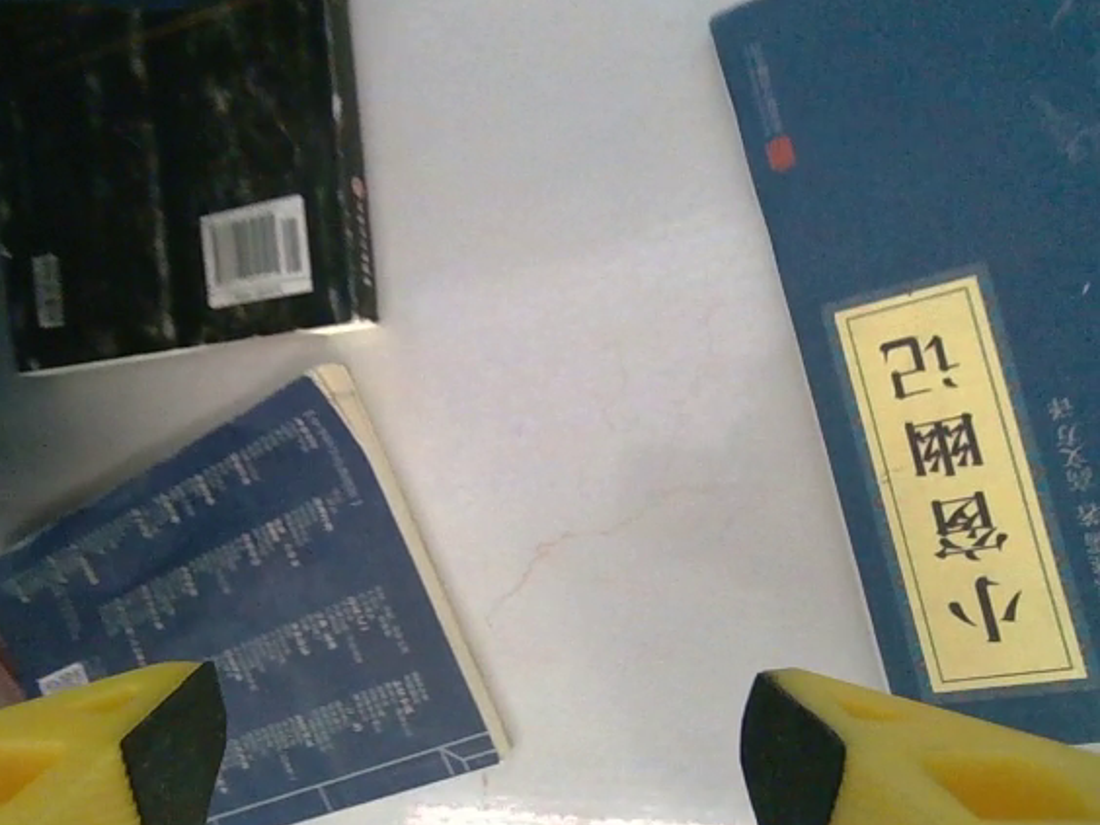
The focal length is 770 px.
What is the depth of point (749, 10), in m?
0.186
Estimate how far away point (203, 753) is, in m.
0.090
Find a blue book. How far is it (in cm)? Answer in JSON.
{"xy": [242, 605], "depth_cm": 25.4}
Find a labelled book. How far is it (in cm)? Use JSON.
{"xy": [944, 332], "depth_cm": 17.3}
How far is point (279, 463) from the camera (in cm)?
24.4
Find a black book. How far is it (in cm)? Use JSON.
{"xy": [174, 157], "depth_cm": 24.7}
